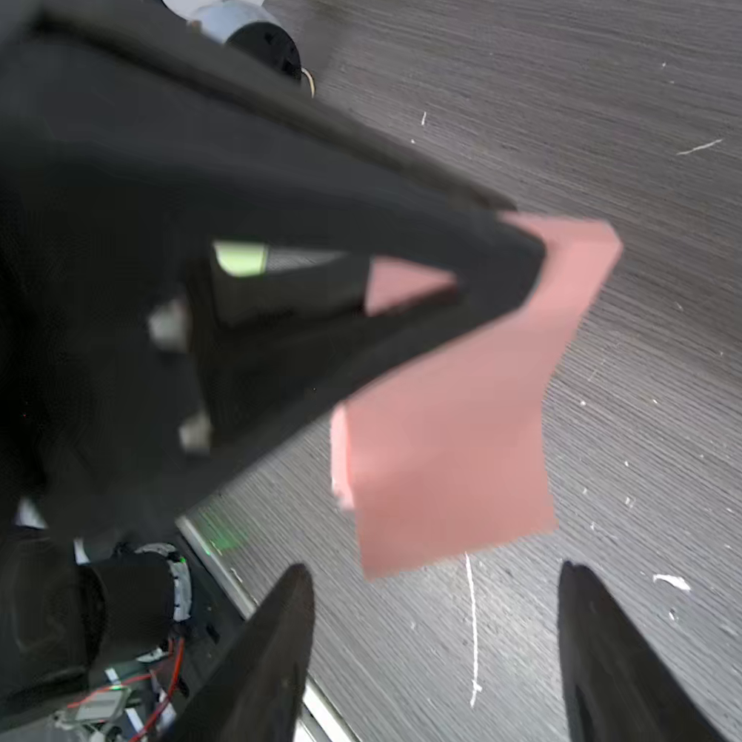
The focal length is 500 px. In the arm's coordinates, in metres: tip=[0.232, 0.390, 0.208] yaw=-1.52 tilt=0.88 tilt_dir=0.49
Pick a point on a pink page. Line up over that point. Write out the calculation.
Pink page: at (413, 497)
Where the gripper would land: (614, 516)
Gap right in the picture ~ -0.012 m
Gap up in the picture ~ 0.015 m
Picture right, in the arm's axes = (cos(yaw), sin(yaw)) = (cos(-1.52), sin(-1.52)) = (0.051, -0.999)
Picture up, in the arm's axes = (-sin(yaw), cos(yaw)) = (0.999, 0.051)
Move = gap right * picture right + gap up * picture up = -0.012 * (0.051, -0.999) + 0.015 * (0.999, 0.051) = (0.014, 0.013) m
Target = tip + move = (0.232, 0.390) + (0.014, 0.013) = (0.246, 0.403) m
Distance to move = sqrt(0.014**2 + 0.013**2) = 0.019 m
Lined up to begin with (within 0.02 m)? 0.019 < 0.02, so yes
